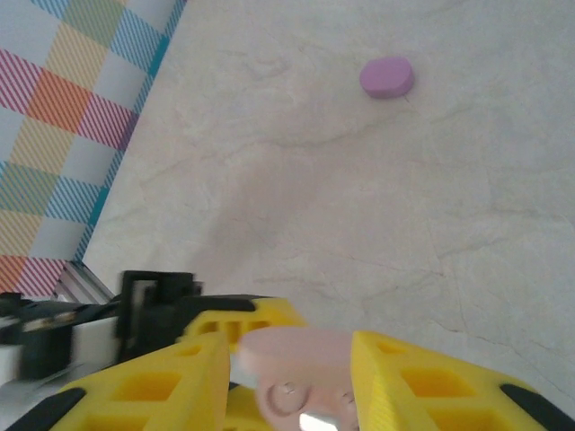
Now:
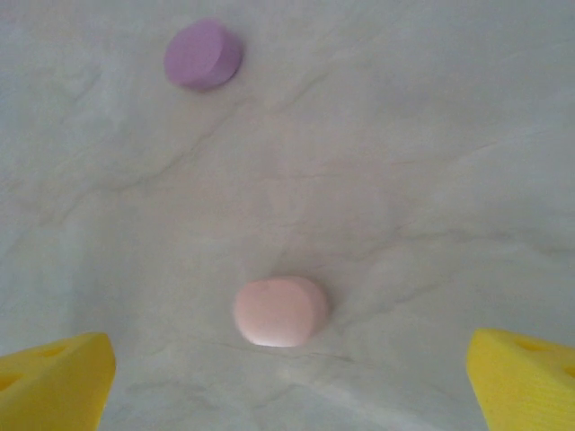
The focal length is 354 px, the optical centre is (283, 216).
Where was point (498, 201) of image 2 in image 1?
[559, 199]
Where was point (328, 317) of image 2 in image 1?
[433, 248]
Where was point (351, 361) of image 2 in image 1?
[443, 275]
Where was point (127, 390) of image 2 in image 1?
[254, 281]
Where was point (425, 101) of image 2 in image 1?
[529, 137]
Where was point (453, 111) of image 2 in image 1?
[545, 147]
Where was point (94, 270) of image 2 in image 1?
[247, 197]
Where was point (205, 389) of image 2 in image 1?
[325, 285]
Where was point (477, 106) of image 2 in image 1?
[560, 147]
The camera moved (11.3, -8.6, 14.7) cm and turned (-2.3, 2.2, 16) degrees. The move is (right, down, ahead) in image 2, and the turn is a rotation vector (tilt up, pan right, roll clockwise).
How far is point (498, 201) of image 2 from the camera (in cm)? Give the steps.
Match in image 1: (559, 199)
Lens distortion: small
Corrected for the turn = (559, 199) rotated by (2.3, -2.2, -16) degrees = (523, 113)
Parallax in y = 113 - 201 = -88 px
Pixels from centre = 113 - 216 = -103 px
Depth = (focal length × move down - pixels from centre × move ahead) / parallax = (354 × (-8.6) - (-103) × 14.7) / (-88) = (-3044.4 - (-1514.1)) / (-88) = -1530.3 / (-88) = 17.4 cm
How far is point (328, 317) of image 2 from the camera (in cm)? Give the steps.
Match in image 1: (433, 248)
Lens distortion: small
Corrected for the turn = (433, 248) rotated by (2.3, -2.2, -16) degrees = (418, 194)
Parallax in y = 194 - 317 = -123 px
Pixels from centre = 194 - 216 = -22 px
Depth = (focal length × move down - pixels from centre × move ahead) / parallax = (354 × (-8.6) - (-22) × 14.7) / (-123) = (-3044.4 - (-323.4)) / (-123) = -2721 / (-123) = 22.1 cm
